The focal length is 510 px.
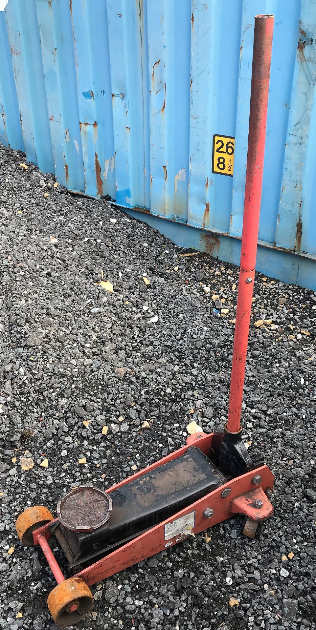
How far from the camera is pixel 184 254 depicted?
16.8ft

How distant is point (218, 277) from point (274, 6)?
7.29 ft

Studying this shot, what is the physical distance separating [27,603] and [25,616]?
54 millimetres

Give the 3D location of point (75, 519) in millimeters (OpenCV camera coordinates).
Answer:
(-392, 970, 2428)

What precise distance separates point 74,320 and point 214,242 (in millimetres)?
1677

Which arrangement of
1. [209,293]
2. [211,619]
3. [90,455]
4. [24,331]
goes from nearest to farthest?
1. [211,619]
2. [90,455]
3. [24,331]
4. [209,293]

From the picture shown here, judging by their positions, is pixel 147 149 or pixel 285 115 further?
pixel 147 149

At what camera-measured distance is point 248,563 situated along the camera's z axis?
2.64 meters

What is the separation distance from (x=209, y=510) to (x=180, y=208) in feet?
10.3

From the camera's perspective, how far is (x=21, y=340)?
12.8 feet

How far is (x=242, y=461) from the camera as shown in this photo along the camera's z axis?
8.93 ft

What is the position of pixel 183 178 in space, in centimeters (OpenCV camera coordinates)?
(24, -129, 484)

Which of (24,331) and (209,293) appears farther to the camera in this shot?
(209,293)

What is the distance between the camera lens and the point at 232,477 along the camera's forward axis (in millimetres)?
2814

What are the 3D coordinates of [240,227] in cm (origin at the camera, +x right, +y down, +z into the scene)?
(75, -80, 464)

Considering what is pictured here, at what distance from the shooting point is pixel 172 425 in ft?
11.2

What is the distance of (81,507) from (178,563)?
2.01ft

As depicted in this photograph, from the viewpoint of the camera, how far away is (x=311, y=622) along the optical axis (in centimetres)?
241

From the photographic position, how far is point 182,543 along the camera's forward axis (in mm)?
2738

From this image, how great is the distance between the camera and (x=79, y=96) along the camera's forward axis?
517 centimetres

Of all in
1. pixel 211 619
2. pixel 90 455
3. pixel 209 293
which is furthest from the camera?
pixel 209 293

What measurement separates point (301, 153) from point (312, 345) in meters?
1.52

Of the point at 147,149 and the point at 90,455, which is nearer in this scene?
the point at 90,455
